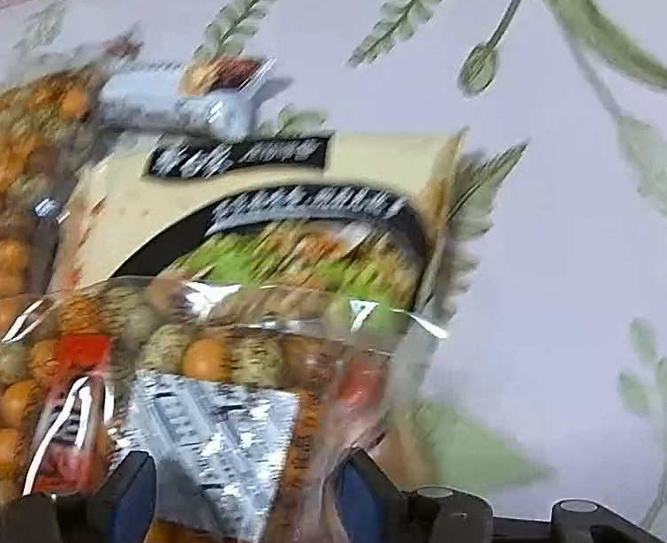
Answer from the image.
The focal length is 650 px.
Prompt: For the log: distance between the surface at (275,359) and the surface at (56,536)?
Response: 77 millimetres.

Prompt: Is the distance from the camera to the surface at (635,419) greater than the distance to the surface at (10,286)? Reply YES or NO.
Response: NO.

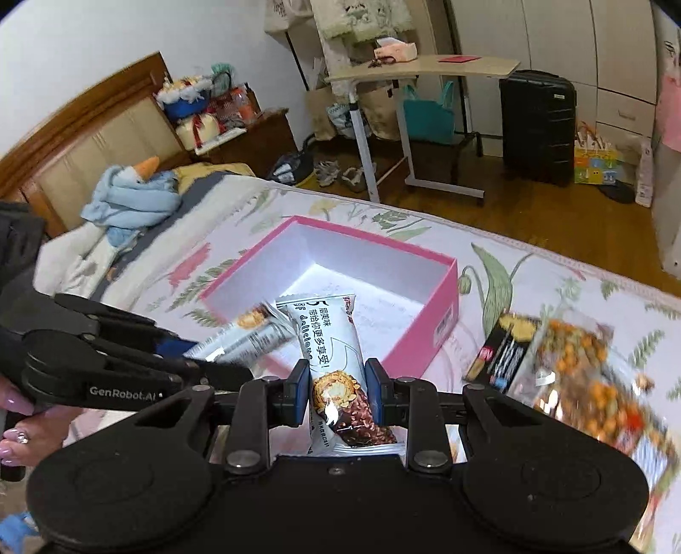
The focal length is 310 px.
Prompt: For the log: distance between the surface at (296,42) and the surface at (142,141)?
Response: 1125 millimetres.

